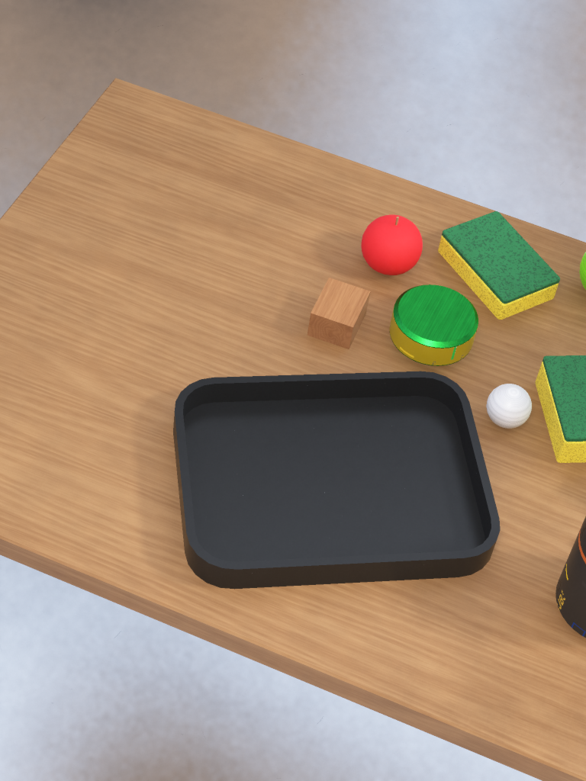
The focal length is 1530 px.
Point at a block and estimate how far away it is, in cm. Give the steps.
Location: (338, 313)
Edges: (328, 341), (348, 284)
Size in pixels = √((348 - 328)² + (341 - 284)²) = 60 px
True size ≈ 6.2 cm
Distance from the camera = focal length × true size / size in pixels = 1530 × 6.2 / 60 = 158.1 cm
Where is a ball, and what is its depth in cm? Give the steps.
Location: (509, 406)
Edges: (487, 406), (531, 406)
Size in pixels = 531 - 487 = 44 px
True size ≈ 4.1 cm
Distance from the camera = focal length × true size / size in pixels = 1530 × 4.1 / 44 = 142.6 cm
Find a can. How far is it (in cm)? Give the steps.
Location: (433, 325)
Edges: (392, 316), (476, 334)
Size in pixels = √((476 - 392)² + (334 - 316)²) = 86 px
True size ≈ 8.4 cm
Distance from the camera = focal length × true size / size in pixels = 1530 × 8.4 / 86 = 149.4 cm
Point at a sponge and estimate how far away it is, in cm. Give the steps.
Location: (498, 265)
Edges: (462, 223), (535, 305)
Size in pixels = √((535 - 462)² + (305 - 223)²) = 110 px
True size ≈ 11.7 cm
Distance from the camera = focal length × true size / size in pixels = 1530 × 11.7 / 110 = 162.7 cm
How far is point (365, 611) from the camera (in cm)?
131.5
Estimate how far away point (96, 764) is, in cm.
197.0
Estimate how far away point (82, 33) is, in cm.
294.3
